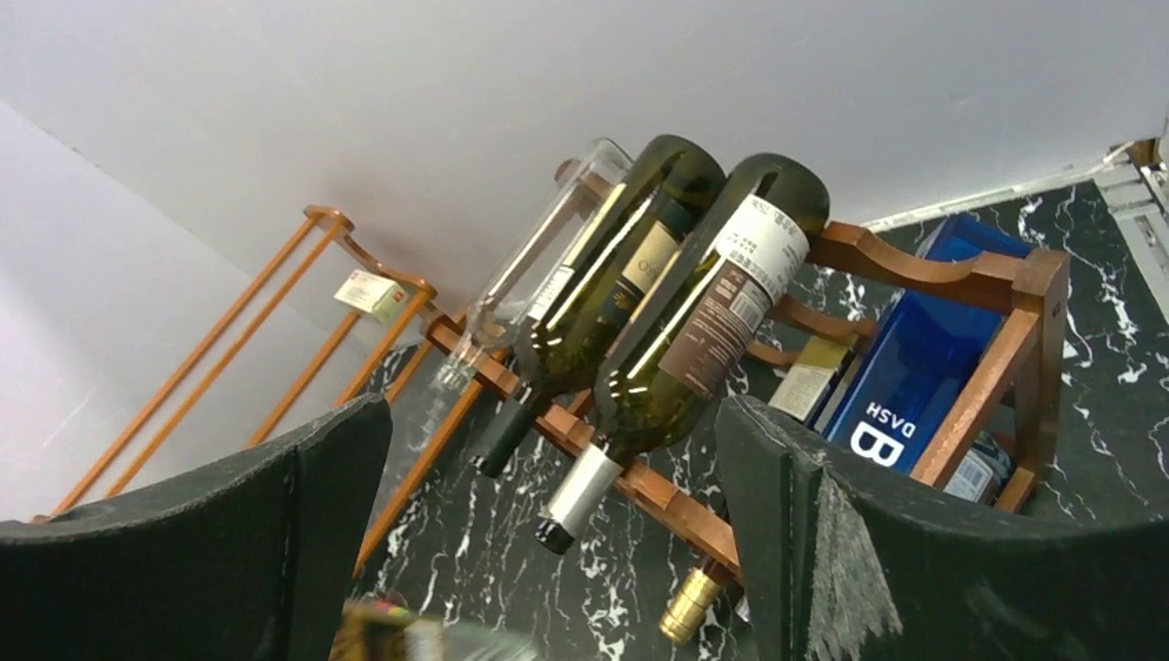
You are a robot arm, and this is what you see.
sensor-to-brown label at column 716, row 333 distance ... 363 mm.
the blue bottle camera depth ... 392 mm.
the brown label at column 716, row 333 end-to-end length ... 75 mm.
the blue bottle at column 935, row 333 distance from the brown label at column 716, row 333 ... 155 mm.
